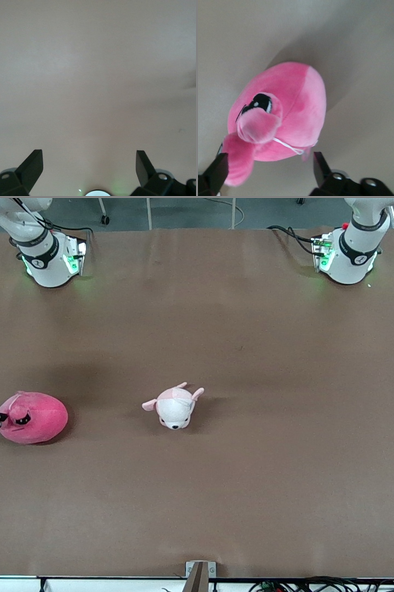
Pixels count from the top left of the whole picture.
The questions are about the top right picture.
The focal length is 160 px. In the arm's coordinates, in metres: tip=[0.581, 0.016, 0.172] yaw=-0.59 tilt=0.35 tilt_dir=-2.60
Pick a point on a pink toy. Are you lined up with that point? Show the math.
Pink toy: at (284, 110)
Spot straight below the gripper: (276, 134)
Error right in the image ≈ 0.008 m
Error up in the image ≈ 0.031 m
Image right, in the arm's axes = (cos(yaw), sin(yaw)) = (cos(-0.59), sin(-0.59)) = (0.831, -0.556)
Image up, in the arm's axes = (-sin(yaw), cos(yaw)) = (0.556, 0.831)
Move = error right × image right + error up × image up = 0.008 × (0.831, -0.556) + 0.031 × (0.556, 0.831) = (0.024, 0.021) m
Goal = tip + move = (0.581, 0.016) + (0.024, 0.021) = (0.605, 0.037) m
Length of the move = √(0.024² + 0.021²) = 0.032 m
Lined up (within 0.02 m)? 0.032 ≥ 0.02, so no
